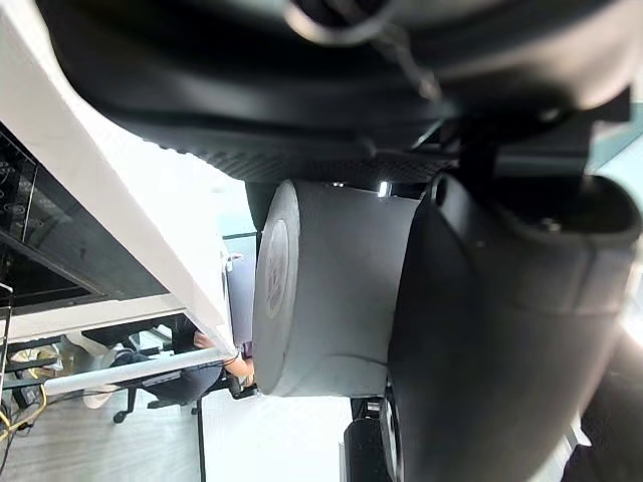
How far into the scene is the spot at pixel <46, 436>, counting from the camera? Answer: 108.0 cm.
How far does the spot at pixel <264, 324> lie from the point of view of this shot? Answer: 8.4 cm.
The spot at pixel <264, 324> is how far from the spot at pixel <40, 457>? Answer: 156.1 cm.
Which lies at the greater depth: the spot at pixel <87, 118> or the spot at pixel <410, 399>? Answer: The spot at pixel <87, 118>.
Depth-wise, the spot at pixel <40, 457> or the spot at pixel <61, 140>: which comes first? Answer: The spot at pixel <61, 140>.
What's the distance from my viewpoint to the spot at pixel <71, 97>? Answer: 17.2 cm.
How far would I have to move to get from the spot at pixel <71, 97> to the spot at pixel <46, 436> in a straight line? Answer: 149.9 cm.
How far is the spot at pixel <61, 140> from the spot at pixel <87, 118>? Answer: 2.1 cm.
